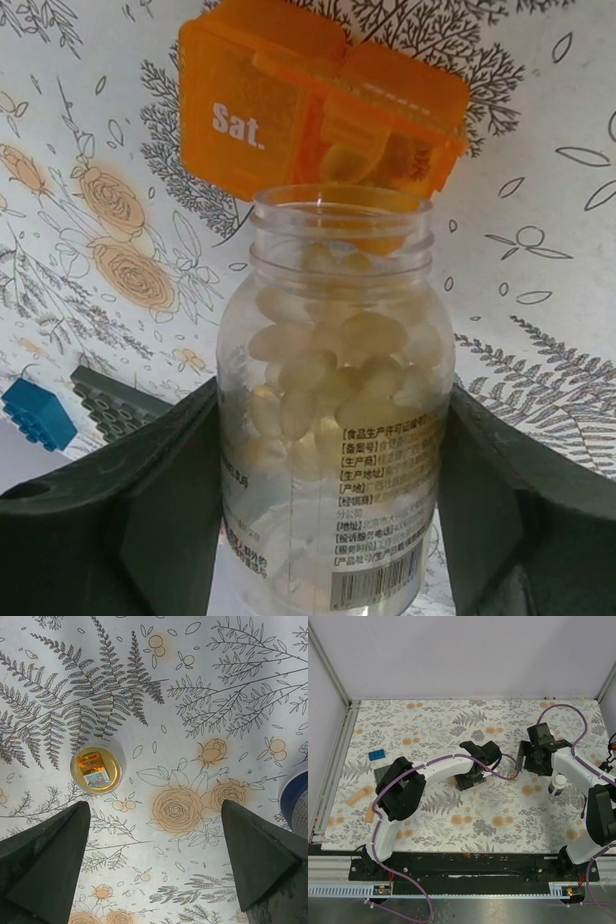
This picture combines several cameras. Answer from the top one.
Prompt: Taking 0.2 m as the threshold, is the bottle located at [338, 323] beyond it from the camera? True or false?
Response: false

Prompt: Of pixel [142, 201] and pixel [371, 132], which has the smaller depth?
Response: pixel [371, 132]

Prompt: Checking: how far is pixel [31, 425] from my camera right now (m)?
Response: about 0.412 m

Prompt: Is the orange box located at [320, 108] more than 0.06 m from where the picture was taken? True or false?
Response: true

